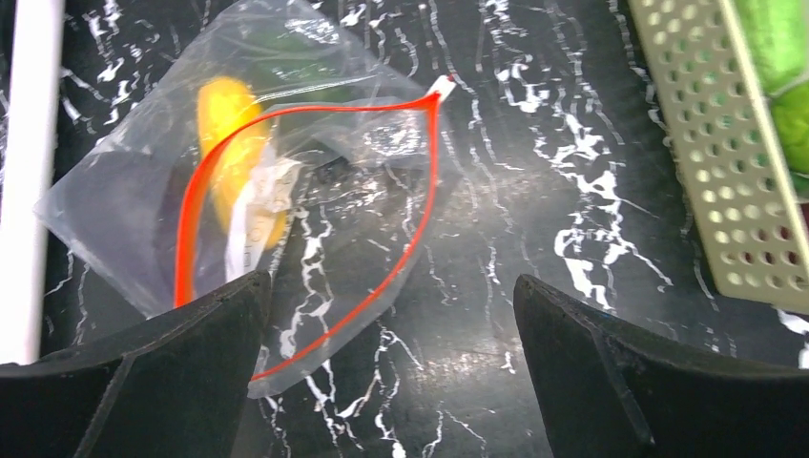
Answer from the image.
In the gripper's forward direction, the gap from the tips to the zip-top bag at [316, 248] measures 10 centimeters.
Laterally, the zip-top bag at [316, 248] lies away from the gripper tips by 6 centimeters to the left.
